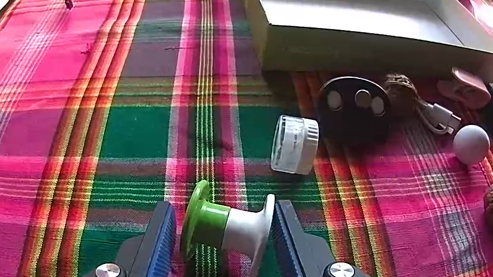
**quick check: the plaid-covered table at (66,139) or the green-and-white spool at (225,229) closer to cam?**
the green-and-white spool

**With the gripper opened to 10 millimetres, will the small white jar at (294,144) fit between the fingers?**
no

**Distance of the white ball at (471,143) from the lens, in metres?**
0.154 metres

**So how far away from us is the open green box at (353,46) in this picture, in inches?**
7.6 inches

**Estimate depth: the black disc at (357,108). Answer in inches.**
6.5 inches

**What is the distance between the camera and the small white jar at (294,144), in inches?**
5.6 inches

